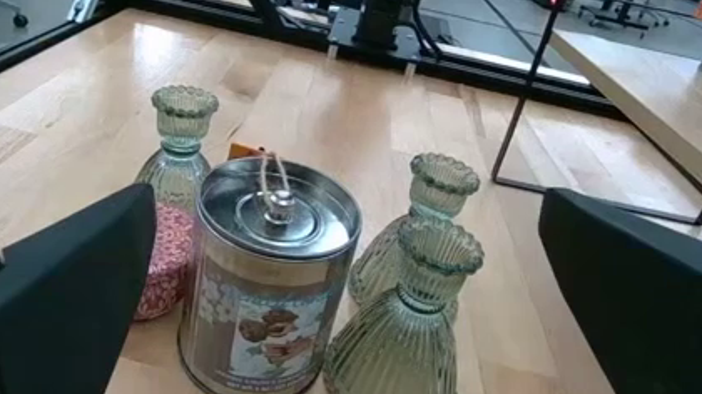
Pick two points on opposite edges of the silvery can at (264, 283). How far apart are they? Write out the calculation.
Real size ≈ 6.8 cm
Opposite edges: (190, 262), (338, 304)
Size in the image = √((338 − 190)² + (304 − 262)²) = 154 px
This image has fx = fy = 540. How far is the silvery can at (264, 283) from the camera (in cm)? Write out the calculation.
Depth = focal length × real size / size in the image = 540 × 6.8 / 154 = 23.8 cm
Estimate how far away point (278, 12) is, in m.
0.741
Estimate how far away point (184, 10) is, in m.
0.750
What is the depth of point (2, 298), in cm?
6.3
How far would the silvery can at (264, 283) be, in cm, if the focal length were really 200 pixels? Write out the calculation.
Depth = focal length × real size / size in the image = 200 × 6.8 / 154 = 8.8 cm
